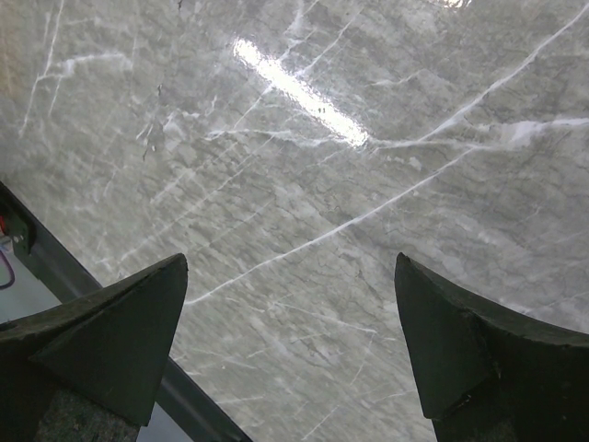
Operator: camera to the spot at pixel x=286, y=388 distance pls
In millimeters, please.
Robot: 357 millimeters.
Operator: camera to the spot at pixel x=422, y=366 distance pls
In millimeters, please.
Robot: 114 millimeters.
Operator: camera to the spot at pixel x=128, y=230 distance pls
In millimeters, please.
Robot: 396 millimeters.
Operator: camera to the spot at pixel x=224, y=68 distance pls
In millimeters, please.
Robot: 256 millimeters.
